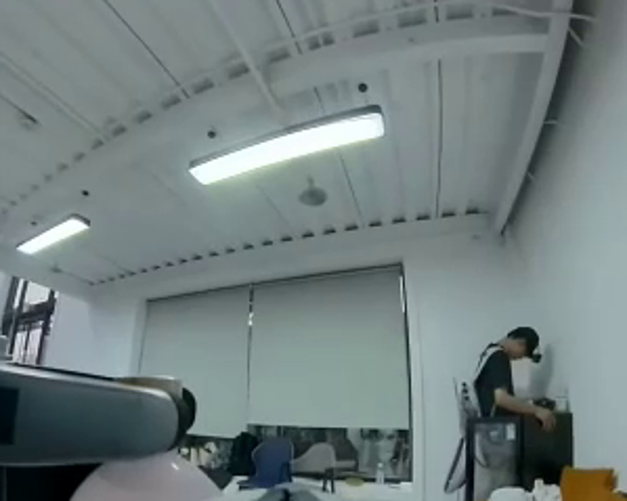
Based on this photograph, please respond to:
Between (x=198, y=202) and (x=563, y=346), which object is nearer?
(x=563, y=346)

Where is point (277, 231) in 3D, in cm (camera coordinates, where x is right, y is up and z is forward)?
(-40.4, 22.3, 367.9)

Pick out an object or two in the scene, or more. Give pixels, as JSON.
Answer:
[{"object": "pink bottle", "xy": [139, 489]}]

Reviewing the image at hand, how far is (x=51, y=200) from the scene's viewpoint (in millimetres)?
2518

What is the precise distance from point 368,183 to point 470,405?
6.753 ft

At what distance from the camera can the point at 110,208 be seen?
3031 mm

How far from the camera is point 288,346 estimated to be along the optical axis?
3.56m

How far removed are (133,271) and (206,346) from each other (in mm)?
1798

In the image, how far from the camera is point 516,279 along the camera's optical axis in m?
2.98

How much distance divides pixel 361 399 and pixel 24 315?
741.2 cm

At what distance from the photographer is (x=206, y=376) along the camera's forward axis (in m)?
3.67

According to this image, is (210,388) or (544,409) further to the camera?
(210,388)

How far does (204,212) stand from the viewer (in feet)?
10.80

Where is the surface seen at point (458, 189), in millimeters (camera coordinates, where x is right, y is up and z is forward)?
(1364, 613, 3003)

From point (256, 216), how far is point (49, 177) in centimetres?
211.3

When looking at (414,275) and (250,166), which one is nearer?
(250,166)

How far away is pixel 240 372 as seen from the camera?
11.751 feet

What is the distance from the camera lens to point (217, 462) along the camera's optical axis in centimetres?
310.4
